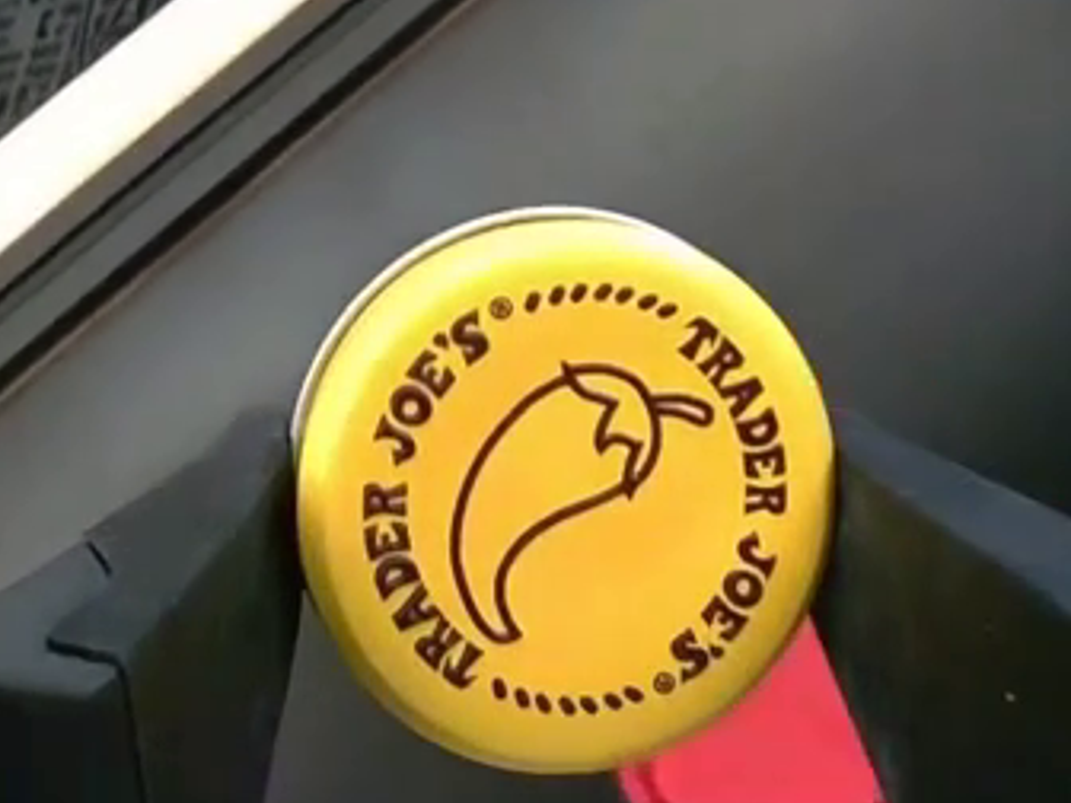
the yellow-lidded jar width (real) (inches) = 1.8
